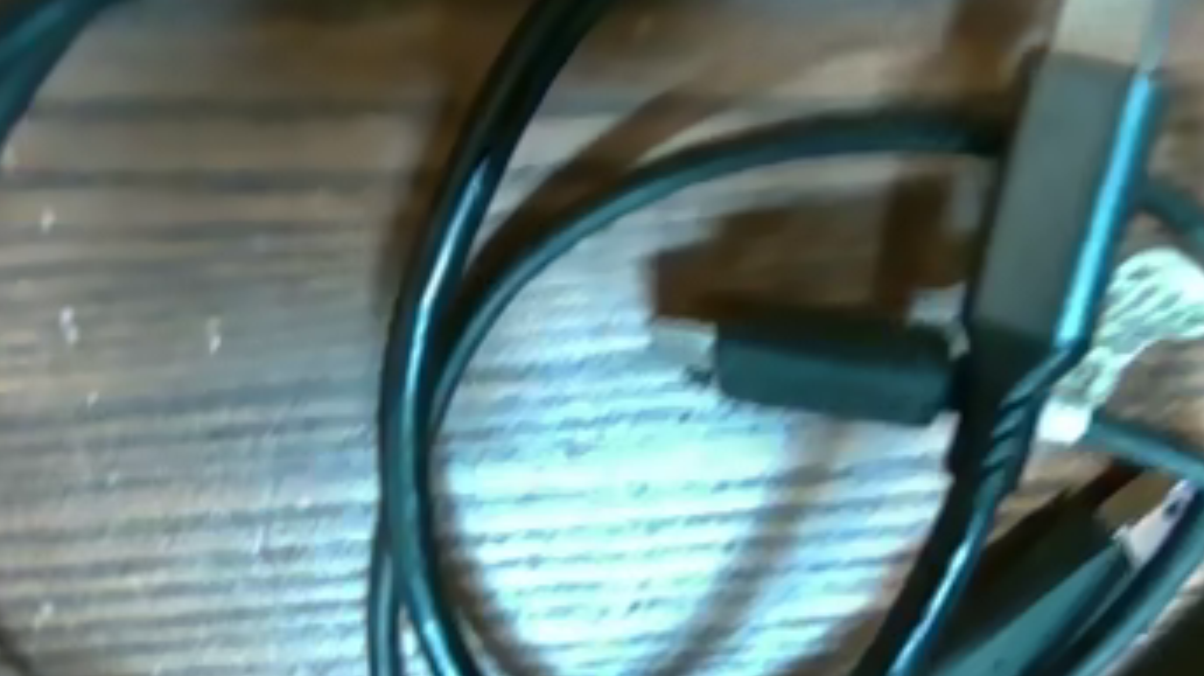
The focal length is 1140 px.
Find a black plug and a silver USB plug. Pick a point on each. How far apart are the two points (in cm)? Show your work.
Black plug: at (806, 373), depth ≈ 10.2 cm
Silver USB plug: at (1069, 145), depth ≈ 8.5 cm
Gap across the image ≈ 2.4 cm
Depth gap = 10.2 − 8.5 = 1.7 cm
Distance = √(gap across the image² + depth gap²) = √(2.4² + 1.7²) = 2.9 cm
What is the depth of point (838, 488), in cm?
12.2
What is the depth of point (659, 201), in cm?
10.4
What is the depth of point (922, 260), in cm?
10.9
